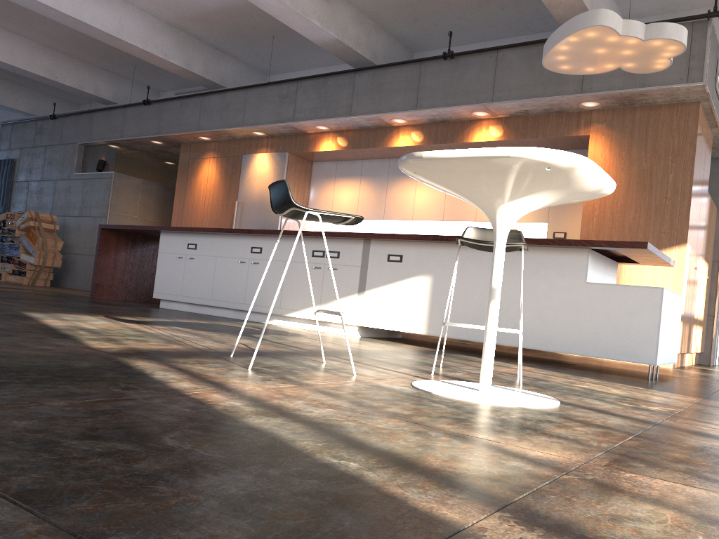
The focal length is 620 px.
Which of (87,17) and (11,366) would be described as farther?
(87,17)

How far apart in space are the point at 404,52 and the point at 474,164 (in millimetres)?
6971

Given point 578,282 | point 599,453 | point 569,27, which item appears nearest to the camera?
point 599,453

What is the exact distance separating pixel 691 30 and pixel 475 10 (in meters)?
2.57

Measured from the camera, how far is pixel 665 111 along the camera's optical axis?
6.44 m

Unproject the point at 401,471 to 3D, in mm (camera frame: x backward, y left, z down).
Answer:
(-1249, -31, 378)

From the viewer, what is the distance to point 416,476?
1219mm

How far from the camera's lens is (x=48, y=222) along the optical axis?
11242 millimetres

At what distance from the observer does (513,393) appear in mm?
2703

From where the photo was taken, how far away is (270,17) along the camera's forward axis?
8.29 metres

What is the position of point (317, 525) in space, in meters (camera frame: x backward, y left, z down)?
(-0.90, 0.10, 0.35)

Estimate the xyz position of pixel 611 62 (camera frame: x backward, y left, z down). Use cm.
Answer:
(-546, -198, -193)

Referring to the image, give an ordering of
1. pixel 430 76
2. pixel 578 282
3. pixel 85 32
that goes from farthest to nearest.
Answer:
pixel 85 32
pixel 430 76
pixel 578 282

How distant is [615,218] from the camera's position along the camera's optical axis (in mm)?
6628

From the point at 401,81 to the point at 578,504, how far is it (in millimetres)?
7197

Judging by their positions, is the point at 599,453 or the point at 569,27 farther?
the point at 569,27

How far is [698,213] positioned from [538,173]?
5211mm

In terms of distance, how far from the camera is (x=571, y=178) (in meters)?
2.37

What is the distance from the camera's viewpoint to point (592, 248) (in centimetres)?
465

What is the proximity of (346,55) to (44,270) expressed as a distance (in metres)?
6.93

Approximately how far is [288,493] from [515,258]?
4.16 metres

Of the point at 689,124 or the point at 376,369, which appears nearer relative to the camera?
the point at 376,369

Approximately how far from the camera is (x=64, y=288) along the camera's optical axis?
426 inches
